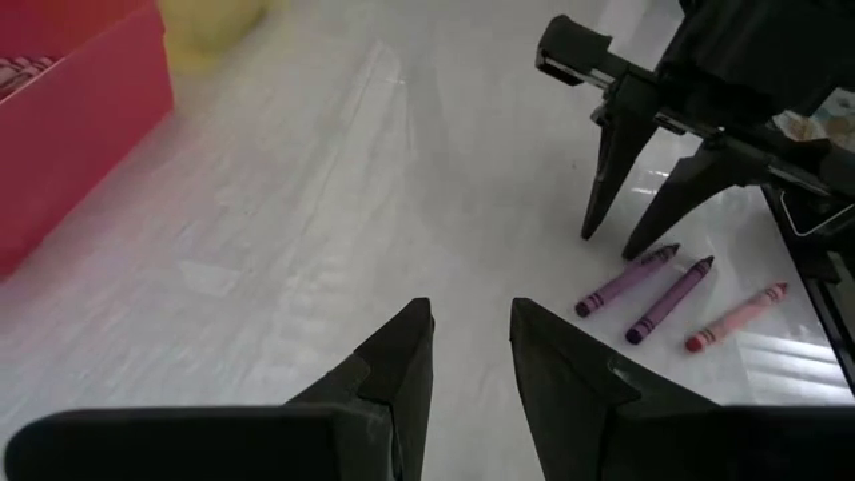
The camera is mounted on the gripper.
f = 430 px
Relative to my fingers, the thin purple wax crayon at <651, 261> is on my right.
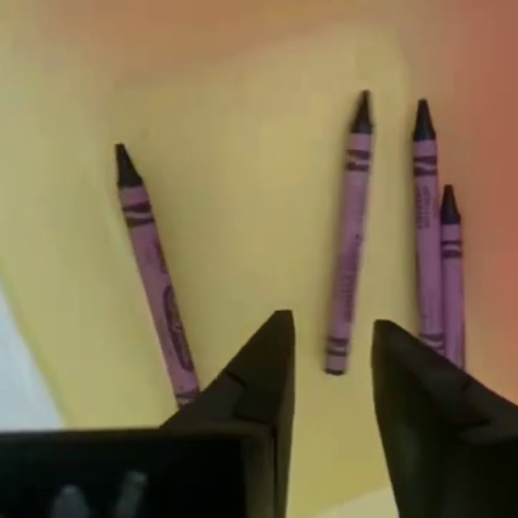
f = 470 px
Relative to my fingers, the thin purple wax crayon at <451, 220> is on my right.
